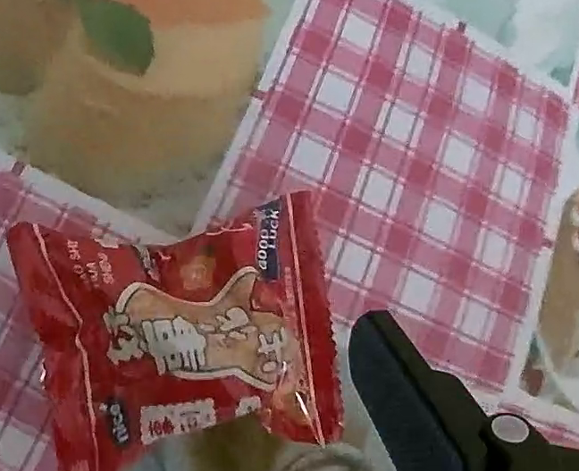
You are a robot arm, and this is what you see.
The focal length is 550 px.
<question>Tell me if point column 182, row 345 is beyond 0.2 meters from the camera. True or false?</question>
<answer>False.</answer>
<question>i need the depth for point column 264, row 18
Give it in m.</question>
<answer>0.185 meters.</answer>
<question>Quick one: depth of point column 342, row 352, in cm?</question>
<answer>17.3 centimeters.</answer>
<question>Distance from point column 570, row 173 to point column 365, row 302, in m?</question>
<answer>0.109 meters.</answer>
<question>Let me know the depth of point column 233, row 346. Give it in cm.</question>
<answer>12.3 centimeters.</answer>
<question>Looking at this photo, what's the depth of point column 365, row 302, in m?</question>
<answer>0.178 meters.</answer>
